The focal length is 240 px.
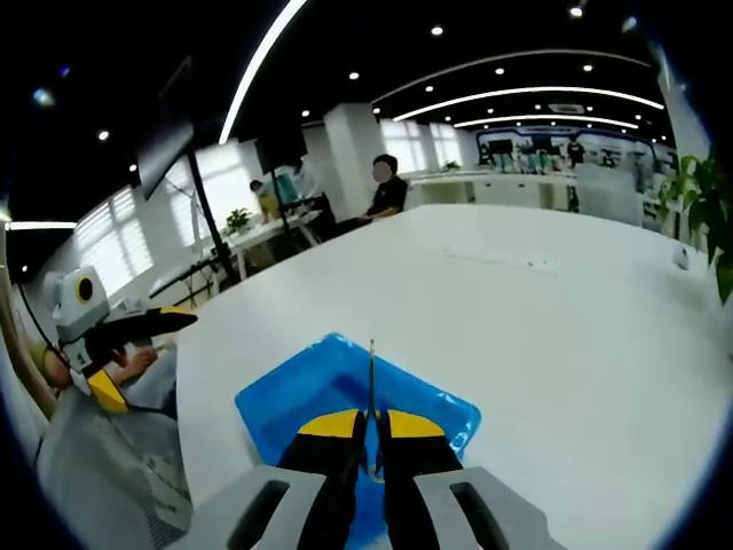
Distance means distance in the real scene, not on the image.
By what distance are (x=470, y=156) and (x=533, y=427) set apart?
7.381m

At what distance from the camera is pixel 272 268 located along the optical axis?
2.364 ft

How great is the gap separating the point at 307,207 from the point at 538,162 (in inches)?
177.95

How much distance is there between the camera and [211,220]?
2.521ft

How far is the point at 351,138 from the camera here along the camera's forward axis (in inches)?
126.65

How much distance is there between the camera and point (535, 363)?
0.647ft

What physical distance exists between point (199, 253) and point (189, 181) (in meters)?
3.716

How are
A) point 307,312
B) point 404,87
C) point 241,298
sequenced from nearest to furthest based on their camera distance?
point 307,312 → point 241,298 → point 404,87

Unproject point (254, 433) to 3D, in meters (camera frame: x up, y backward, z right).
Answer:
(-0.107, -0.146, -0.087)

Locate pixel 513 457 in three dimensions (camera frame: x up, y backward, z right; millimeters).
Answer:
(-124, -126, 108)

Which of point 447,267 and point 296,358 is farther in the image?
point 447,267

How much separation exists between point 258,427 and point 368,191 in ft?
12.701

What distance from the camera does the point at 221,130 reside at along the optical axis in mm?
2752

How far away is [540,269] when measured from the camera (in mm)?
353

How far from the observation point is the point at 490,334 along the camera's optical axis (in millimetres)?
257

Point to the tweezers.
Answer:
(371, 378)

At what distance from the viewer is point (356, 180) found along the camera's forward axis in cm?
359.8

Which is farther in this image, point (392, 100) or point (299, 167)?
point (392, 100)
